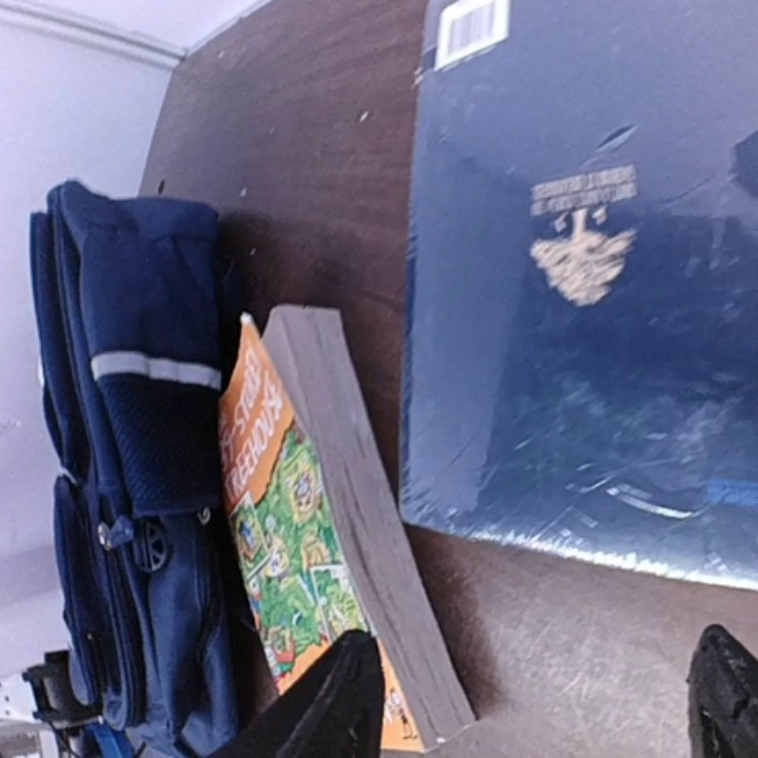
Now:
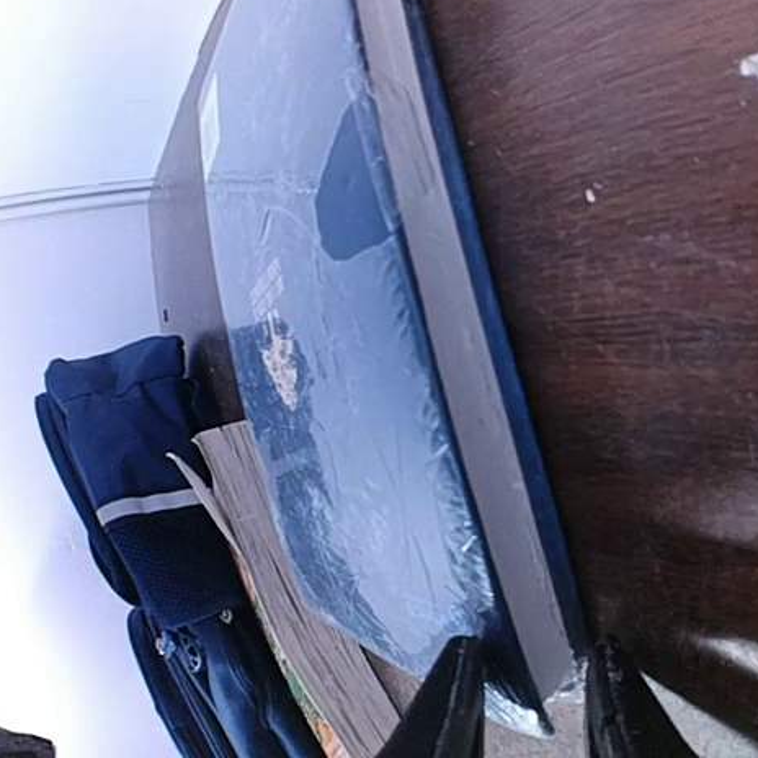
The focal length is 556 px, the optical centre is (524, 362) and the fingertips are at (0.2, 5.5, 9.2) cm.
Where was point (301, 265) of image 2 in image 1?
[683, 186]
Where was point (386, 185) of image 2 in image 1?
out of view
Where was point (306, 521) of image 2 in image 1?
[525, 419]
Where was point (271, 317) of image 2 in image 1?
[584, 216]
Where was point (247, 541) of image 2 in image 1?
[319, 433]
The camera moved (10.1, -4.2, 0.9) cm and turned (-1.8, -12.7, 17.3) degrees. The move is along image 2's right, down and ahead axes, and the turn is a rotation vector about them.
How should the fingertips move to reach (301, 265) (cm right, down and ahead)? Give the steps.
Match in image 1: (683, 186)
Lens distortion: significant, but it mostly cancels in the depth
Without the rotation = (683, 186) rotated by (1.8, 12.7, -17.3) degrees = (758, 88)
Disparity in x = 758 - 301 = 457 px
Pixels from centre = 758 - 524 = 234 px
Depth = (focal length · move right - pixels from centre · move ahead) / disparity = (556 · 10.1 - 234 · 0.9) / 457 = (5615.6 - 210.6) / 457 = 5405 / 457 = 11.8 cm
Right of the camera ≈ -5.1 cm
Down from the camera ≈ -2.2 cm
Offset = (right, down, depth) - fingertips = (-5.1, -2.2, 11.8) - (0.2, 5.5, 9.2) = (-5.3, -7.7, 2.6) cm
Between the fingers? no
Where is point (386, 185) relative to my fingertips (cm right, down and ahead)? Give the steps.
Match in image 1: out of view, so can't triangulate
Estimated depth ≈ 8.5 cm
Right of the camera ≈ -2.2 cm
Down from the camera ≈ -2.9 cm
Offset = (right, down, depth) - fingertips = (-2.2, -2.9, 8.5) - (0.2, 5.5, 9.2) = (-2.4, -8.4, -0.7) cm
Between the fingers? no
